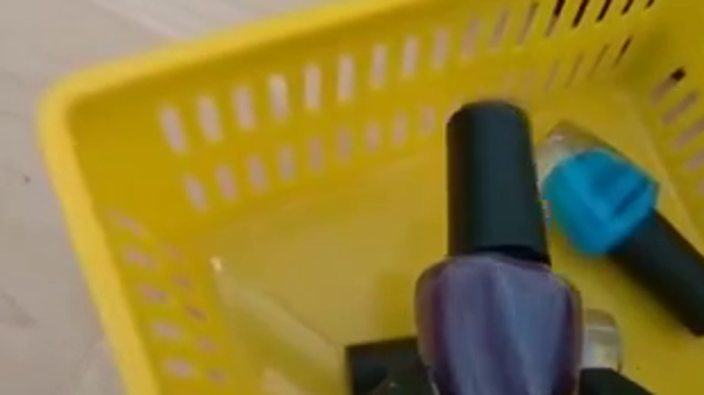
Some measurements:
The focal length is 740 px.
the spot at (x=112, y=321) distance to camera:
0.114 m
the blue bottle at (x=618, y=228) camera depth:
0.168 m
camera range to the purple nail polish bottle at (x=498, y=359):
0.091 m
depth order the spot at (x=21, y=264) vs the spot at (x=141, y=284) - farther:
The spot at (x=21, y=264)
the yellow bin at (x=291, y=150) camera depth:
0.163 m
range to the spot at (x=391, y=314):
0.173 m
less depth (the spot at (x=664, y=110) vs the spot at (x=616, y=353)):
The spot at (x=616, y=353)
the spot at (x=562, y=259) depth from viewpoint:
0.181 m
